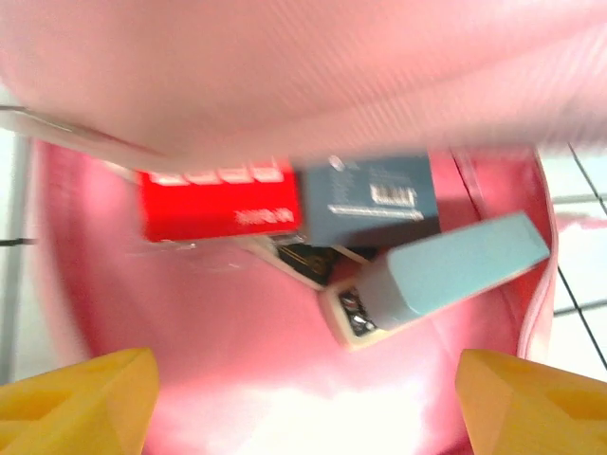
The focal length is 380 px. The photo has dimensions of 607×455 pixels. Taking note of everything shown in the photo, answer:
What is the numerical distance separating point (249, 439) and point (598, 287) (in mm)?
325

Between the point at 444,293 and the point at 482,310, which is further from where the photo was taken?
the point at 482,310

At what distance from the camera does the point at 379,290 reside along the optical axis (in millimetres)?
177

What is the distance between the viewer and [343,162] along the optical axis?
0.216 metres

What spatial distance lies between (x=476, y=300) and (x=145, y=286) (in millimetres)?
209

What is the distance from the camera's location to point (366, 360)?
0.694 feet

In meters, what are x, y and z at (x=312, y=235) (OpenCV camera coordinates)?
(0.006, 0.003, 0.201)

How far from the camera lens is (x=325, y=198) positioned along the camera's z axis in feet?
0.677

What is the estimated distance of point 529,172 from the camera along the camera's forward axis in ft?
0.896

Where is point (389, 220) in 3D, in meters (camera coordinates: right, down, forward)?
(0.051, -0.005, 0.220)

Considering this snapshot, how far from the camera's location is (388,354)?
0.217m

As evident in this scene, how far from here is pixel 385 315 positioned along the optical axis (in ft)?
0.580

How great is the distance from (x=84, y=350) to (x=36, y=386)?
107 millimetres

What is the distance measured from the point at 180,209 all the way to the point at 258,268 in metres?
0.055

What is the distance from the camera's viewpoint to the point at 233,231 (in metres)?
0.187

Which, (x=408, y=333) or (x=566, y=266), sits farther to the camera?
(x=566, y=266)
